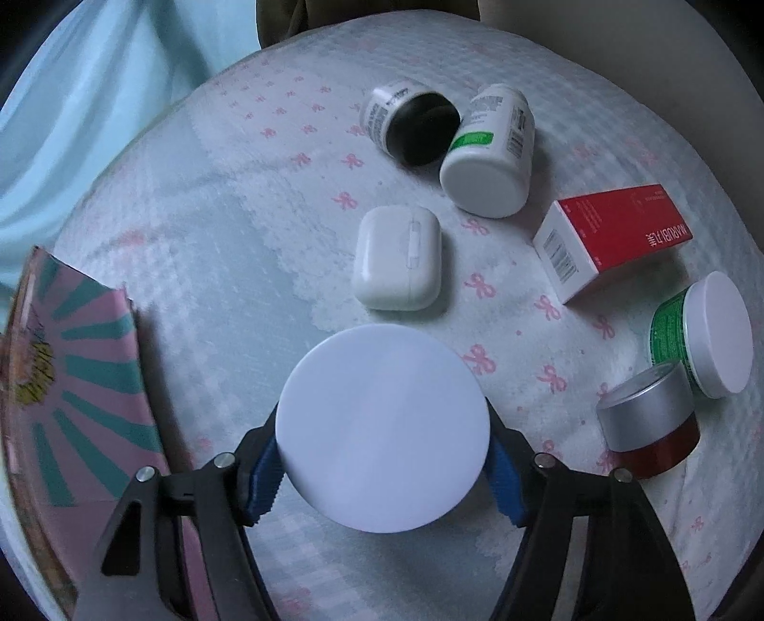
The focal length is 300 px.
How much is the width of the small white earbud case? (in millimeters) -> 41 millimeters
